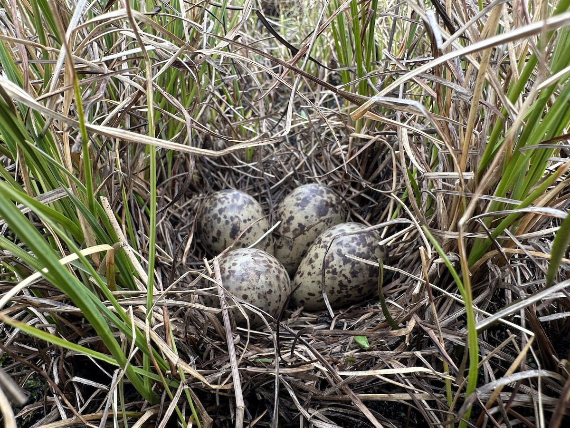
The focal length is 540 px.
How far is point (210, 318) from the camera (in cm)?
17.4
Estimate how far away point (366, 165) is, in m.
0.24
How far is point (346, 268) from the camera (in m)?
0.21
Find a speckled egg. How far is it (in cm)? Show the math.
Location: (304, 220)
Edge pixels: (279, 259), (327, 188)
Apparent size = √((327 - 279)² + (259 - 188)²) = 86 px
Real size ≈ 3.8 cm
Depth = focal length × real size / apparent size = 540 × 3.8 / 86 = 23.9 cm
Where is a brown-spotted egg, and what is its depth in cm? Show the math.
Location: (338, 268)
Edge pixels: (296, 305), (377, 233)
Apparent size = √((377 - 296)² + (305 - 233)²) = 108 px
Real size ≈ 4.2 cm
Depth = focal length × real size / apparent size = 540 × 4.2 / 108 = 21.0 cm
